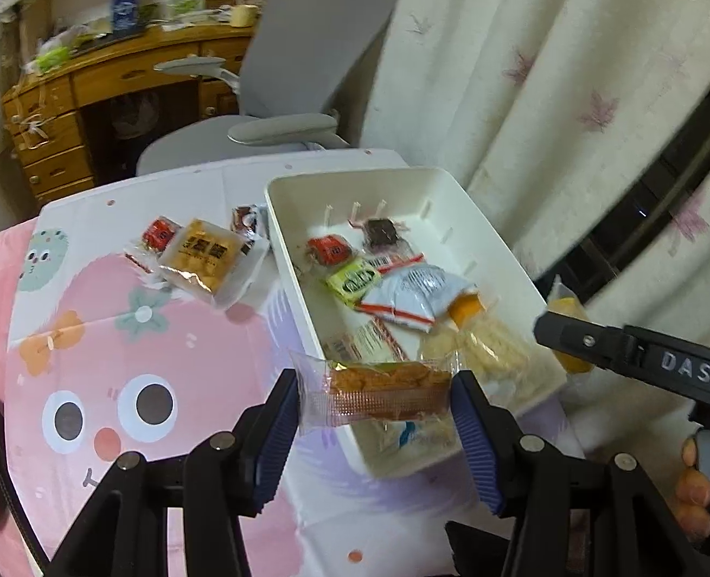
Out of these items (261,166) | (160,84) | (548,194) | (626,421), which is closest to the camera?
(626,421)

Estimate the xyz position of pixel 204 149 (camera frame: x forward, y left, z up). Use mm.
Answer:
(820, 428, 390)

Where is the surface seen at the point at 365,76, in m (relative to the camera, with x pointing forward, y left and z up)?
(0.641, -0.017, 0.474)

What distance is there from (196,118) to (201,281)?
57.05 inches

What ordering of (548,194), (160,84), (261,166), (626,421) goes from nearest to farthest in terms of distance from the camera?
1. (626,421)
2. (548,194)
3. (261,166)
4. (160,84)

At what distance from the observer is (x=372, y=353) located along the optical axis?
0.33 metres

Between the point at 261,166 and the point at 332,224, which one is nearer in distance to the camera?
the point at 332,224

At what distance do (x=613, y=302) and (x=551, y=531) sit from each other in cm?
32.4

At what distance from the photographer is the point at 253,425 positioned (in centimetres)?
8.5

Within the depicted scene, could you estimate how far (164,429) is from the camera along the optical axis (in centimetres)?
25.9

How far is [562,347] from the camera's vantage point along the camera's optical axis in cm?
14.7

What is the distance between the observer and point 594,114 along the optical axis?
11.01 inches

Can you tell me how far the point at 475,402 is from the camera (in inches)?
3.64

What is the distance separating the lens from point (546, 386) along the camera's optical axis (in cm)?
28.7

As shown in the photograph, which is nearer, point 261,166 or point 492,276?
point 492,276

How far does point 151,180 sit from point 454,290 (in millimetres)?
476

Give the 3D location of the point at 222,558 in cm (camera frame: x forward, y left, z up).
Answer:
(4.2, 2.5, -4.9)

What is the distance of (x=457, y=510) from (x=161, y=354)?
0.34 metres

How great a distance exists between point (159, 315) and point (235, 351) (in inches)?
3.99

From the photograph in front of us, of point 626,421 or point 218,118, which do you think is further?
point 218,118

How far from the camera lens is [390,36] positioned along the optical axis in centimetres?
49.7

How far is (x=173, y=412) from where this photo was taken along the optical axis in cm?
27.1

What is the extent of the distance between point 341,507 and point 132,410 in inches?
8.71
